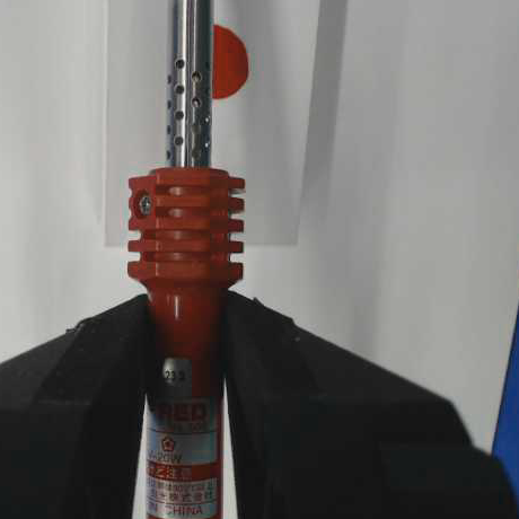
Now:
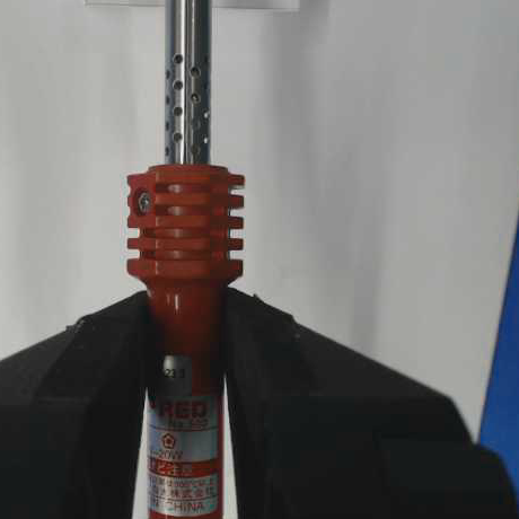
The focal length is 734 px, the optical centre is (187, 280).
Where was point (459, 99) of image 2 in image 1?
[444, 297]
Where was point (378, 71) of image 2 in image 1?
[368, 275]
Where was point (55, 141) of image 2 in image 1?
hidden
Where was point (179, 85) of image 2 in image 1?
moved
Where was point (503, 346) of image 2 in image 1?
hidden
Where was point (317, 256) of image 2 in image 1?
hidden
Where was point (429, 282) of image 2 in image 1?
hidden
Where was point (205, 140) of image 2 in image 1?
moved
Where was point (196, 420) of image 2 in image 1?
moved
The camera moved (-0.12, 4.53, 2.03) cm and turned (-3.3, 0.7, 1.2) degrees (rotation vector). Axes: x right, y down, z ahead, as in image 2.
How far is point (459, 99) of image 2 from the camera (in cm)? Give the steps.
In image 1: (444, 297)
Lens distortion: small
With the camera's turn undone = (444, 297) rotated by (3.3, -0.7, -1.2) degrees = (434, 249)
Shift in y = 249 − 99 = 150 px
Pixels from centre = 249 − 280 = -31 px
Depth = (focal length × move down − pixels from centre × move ahead) / shift = (734 × 4.53 − (-31) × 2.03) / 150 = (3325.02 − (-62.93)) / 150 = 3387.95 / 150 = 22.6 cm
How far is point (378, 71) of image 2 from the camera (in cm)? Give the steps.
In image 1: (368, 275)
Lens distortion: small
With the camera's turn undone = (368, 275) rotated by (3.3, -0.7, -1.2) degrees = (358, 229)
Shift in y = 229 − 71 = 158 px
Pixels from centre = 229 − 280 = -51 px
Depth = (focal length × move down − pixels from centre × move ahead) / shift = (734 × 4.53 − (-51) × 2.03) / 158 = (3325.02 − (-103.53)) / 158 = 3428.55 / 158 = 21.7 cm
